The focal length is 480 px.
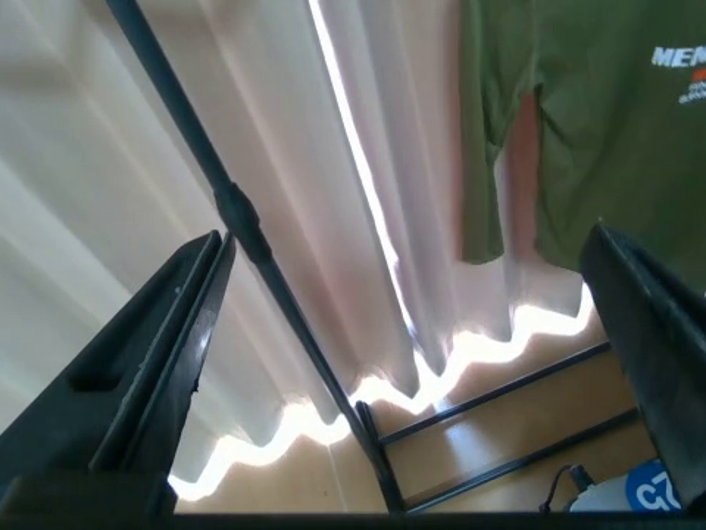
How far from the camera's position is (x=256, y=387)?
39.46 inches

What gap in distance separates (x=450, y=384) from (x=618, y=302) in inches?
41.54

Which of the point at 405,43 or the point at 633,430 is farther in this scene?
the point at 633,430

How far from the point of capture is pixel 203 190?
620 mm

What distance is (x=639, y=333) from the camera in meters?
0.114

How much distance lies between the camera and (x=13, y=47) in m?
0.477

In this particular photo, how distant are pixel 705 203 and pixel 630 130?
0.397 feet

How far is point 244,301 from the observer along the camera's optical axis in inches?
31.79

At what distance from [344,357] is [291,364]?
5.31 inches

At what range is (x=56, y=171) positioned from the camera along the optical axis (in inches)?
21.94

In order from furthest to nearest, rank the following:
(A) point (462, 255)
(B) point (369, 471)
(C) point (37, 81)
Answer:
(B) point (369, 471) → (A) point (462, 255) → (C) point (37, 81)

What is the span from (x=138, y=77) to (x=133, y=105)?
0.037 metres

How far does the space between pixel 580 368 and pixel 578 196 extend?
60.7 cm

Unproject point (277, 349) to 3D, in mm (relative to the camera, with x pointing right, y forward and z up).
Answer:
(-145, 930, -162)

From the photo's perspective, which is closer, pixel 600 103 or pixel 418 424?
pixel 600 103

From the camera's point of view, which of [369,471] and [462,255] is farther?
[369,471]

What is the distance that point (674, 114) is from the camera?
1.553 ft

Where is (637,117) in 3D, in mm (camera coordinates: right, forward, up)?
(303, 498, 158)

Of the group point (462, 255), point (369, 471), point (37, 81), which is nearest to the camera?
point (37, 81)

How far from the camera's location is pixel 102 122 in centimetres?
55.9

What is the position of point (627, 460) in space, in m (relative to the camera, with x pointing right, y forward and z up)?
(0.551, 0.939, -0.392)

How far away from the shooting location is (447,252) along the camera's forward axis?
869mm

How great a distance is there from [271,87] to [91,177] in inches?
9.45
